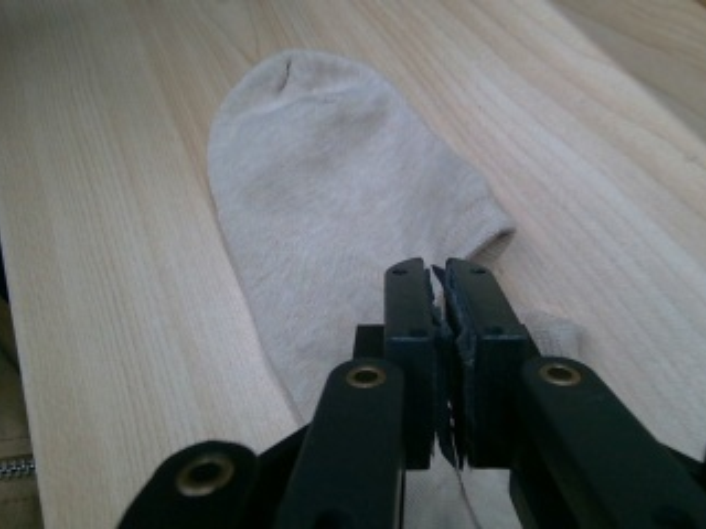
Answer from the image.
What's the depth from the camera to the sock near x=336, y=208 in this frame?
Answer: 17.2 centimetres
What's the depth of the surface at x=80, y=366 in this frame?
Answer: 17.3 centimetres
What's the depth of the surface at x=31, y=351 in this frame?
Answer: 18.0 centimetres
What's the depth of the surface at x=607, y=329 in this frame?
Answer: 13.4 centimetres
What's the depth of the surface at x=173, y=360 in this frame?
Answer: 16.5 centimetres
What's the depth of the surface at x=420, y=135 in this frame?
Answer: 16.9 centimetres
